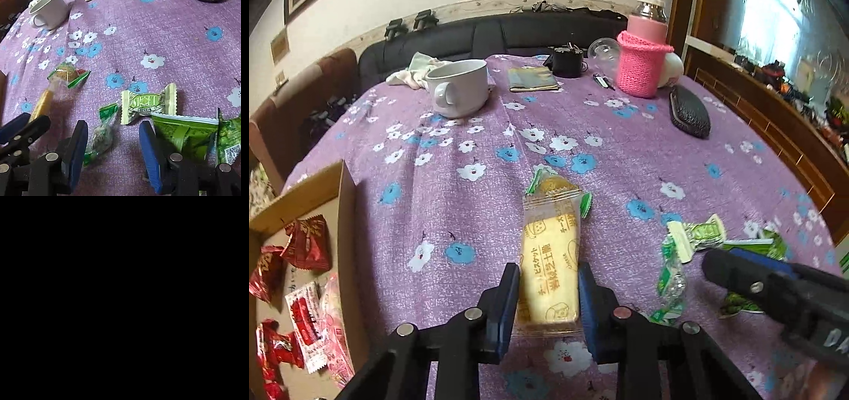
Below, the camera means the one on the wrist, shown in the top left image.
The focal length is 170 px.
Checking: how far is the pale green candy @ column 149, row 103 from my camera right now? In inches, please. Return JSON. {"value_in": 5.6}
Kindly provide the distance between the pale green candy @ column 149, row 103 and the small green candy @ column 101, row 136. In inches, please. Return JSON. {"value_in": 2.0}
I'd like to know which is nearer the camera: the point at column 202, row 68 or the point at column 107, row 18. Return JSON. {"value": "point at column 202, row 68"}
Can you tell if the small green candy @ column 101, row 136 is more than 4 inches away from the camera? Return JSON. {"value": true}
what is distance of the point at column 138, row 27 to the camera
In inches, please. Return JSON. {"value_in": 8.8}
Between the point at column 202, row 68 and the point at column 55, row 58, what's the distance? In inches, please. Return JSON. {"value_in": 8.9}
Say the depth of the point at column 3, row 109. In inches, please. Return JSON. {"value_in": 10.2}
Determine the distance from the point at column 153, row 28 to the point at column 65, row 177. In inches, please. Return JSON. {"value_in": 8.1}
